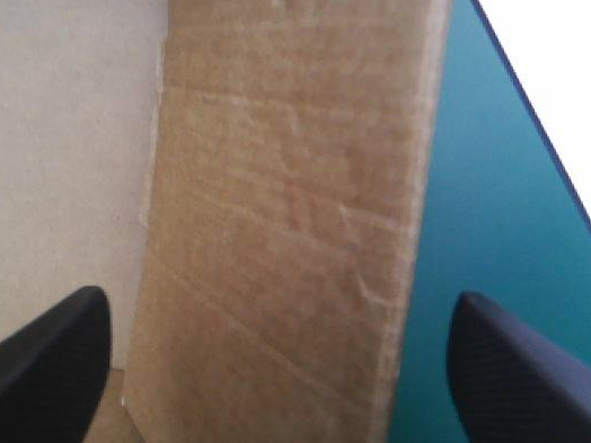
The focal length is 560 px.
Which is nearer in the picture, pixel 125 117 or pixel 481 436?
pixel 481 436

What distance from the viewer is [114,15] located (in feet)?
0.611

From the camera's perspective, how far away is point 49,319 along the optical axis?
0.101 m

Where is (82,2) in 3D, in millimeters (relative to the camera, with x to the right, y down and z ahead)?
(-73, -75, 185)

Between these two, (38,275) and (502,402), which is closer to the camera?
(502,402)

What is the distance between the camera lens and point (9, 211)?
0.201 m

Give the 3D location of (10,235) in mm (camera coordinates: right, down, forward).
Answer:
(-104, 5, 203)

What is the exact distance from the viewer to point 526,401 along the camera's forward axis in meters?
0.094

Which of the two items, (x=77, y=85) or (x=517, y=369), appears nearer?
(x=517, y=369)

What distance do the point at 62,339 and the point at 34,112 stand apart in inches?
4.83

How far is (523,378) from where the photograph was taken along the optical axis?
0.311ft

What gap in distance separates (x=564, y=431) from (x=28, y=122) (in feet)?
0.604

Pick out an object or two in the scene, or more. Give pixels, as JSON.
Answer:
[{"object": "upright brown wall", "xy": [287, 220]}]

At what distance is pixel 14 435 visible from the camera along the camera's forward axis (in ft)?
0.273

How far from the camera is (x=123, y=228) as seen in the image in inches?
7.97

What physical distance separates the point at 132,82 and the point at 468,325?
0.453 feet

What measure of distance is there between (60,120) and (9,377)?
132mm

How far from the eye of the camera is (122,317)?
209mm
